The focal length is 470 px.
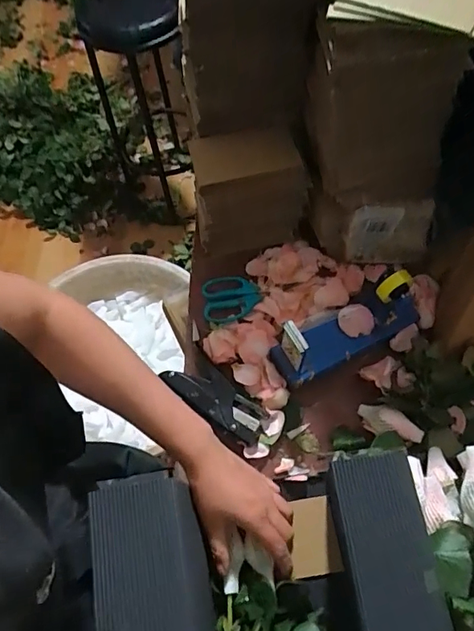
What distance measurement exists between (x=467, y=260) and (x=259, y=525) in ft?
1.29

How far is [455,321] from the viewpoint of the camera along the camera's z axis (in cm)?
60.1

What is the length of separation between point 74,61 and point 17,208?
72.5 centimetres

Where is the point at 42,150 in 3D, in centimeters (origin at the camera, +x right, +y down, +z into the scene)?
(-69.6, -59.2, 168.4)

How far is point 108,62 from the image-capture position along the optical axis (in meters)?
1.77

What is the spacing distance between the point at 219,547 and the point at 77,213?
1.45m

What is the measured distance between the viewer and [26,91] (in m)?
1.78

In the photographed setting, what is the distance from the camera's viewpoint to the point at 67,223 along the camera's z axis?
1.70 m

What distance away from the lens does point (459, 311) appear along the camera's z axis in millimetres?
589

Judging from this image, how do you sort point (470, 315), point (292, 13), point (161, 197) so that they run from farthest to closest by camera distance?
point (161, 197) → point (470, 315) → point (292, 13)

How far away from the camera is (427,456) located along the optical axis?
55.8cm

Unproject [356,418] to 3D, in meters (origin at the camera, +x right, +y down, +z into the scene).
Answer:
(0.157, 0.136, 0.618)

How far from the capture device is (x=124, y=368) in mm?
469

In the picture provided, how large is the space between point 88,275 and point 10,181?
67.8cm

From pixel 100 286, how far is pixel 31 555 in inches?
43.90

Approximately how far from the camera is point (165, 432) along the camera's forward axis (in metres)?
0.48

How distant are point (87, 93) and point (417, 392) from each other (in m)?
1.72

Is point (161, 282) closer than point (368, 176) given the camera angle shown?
No

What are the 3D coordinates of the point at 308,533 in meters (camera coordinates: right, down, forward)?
(0.083, 0.253, 0.545)

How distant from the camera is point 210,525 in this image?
1.611 ft

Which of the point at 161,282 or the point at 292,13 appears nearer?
the point at 292,13

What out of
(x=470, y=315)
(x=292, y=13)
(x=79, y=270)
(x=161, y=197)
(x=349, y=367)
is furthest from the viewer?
(x=161, y=197)
